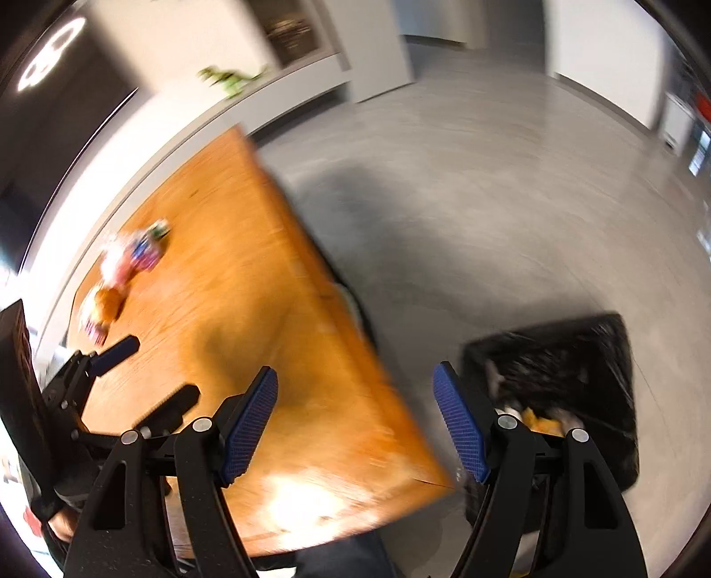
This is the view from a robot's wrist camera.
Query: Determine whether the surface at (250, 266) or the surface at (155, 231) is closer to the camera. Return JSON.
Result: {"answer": "surface at (250, 266)"}
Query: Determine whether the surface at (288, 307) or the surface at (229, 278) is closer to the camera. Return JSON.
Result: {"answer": "surface at (288, 307)"}
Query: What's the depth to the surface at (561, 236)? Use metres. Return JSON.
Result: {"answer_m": 0.611}
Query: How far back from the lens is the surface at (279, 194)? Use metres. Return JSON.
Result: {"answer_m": 0.320}
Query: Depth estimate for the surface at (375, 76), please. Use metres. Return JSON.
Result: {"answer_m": 1.125}
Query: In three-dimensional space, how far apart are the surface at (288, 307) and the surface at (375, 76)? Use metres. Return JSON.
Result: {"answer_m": 1.528}
